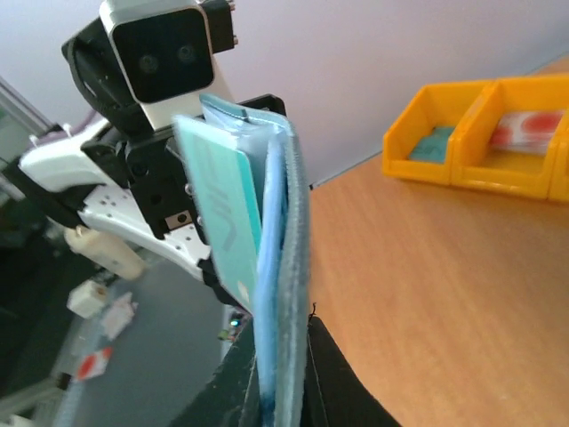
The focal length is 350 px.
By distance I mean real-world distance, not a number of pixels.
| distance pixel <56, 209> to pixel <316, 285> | 385 millimetres |
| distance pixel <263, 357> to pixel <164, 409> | 565 millimetres |
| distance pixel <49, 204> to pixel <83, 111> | 281 millimetres |
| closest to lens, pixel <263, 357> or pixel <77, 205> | pixel <263, 357> |
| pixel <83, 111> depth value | 662 millimetres |
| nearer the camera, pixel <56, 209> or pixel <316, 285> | pixel <56, 209> |
